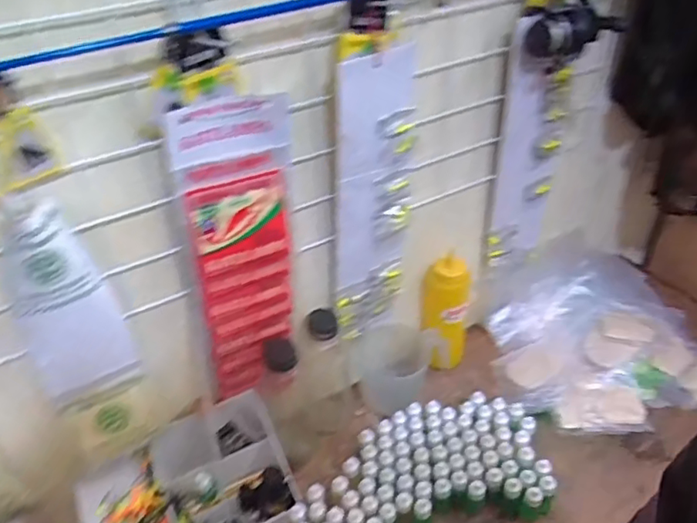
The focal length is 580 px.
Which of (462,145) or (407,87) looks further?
(462,145)

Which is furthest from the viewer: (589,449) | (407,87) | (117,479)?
(589,449)

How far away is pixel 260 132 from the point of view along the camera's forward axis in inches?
21.36

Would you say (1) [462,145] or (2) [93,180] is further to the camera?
(1) [462,145]

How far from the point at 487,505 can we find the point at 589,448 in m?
0.166

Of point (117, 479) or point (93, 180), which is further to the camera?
point (117, 479)

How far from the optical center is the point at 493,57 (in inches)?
26.05

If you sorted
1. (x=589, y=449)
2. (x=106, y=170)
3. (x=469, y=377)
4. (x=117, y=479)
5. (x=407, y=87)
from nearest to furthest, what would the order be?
1. (x=106, y=170)
2. (x=407, y=87)
3. (x=117, y=479)
4. (x=589, y=449)
5. (x=469, y=377)

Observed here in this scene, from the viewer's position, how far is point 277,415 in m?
0.778

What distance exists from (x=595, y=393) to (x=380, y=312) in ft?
1.081

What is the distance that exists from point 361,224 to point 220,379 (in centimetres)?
25.5

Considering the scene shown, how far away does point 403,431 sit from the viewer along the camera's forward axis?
2.469 feet

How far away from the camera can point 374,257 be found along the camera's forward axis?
73.8cm

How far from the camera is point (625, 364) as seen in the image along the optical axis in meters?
0.839

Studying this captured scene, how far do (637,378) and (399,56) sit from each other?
582 millimetres

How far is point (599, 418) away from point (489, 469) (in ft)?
0.665

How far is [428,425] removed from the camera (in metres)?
0.759

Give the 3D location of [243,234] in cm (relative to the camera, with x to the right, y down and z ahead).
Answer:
(-10.7, -2.8, 58.9)

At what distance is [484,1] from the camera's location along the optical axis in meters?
0.597

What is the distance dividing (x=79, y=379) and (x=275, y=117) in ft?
1.070

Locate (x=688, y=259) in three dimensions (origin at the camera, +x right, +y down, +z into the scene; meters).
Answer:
(0.600, -0.003, 1.021)

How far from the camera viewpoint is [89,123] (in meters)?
0.526

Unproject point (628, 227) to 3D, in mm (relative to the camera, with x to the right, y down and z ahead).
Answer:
(493, -59, 1016)
